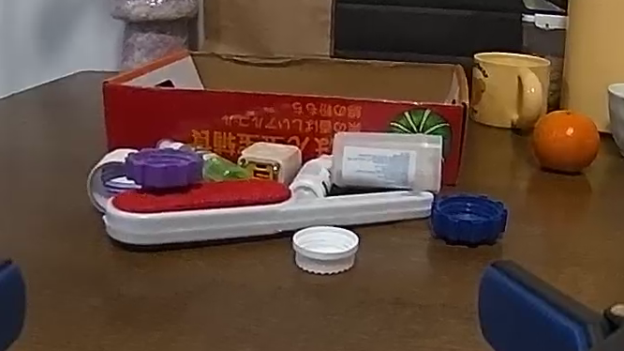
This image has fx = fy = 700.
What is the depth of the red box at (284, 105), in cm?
63.1
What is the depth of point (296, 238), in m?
0.43
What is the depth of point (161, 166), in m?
0.47
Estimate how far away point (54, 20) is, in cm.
119.6
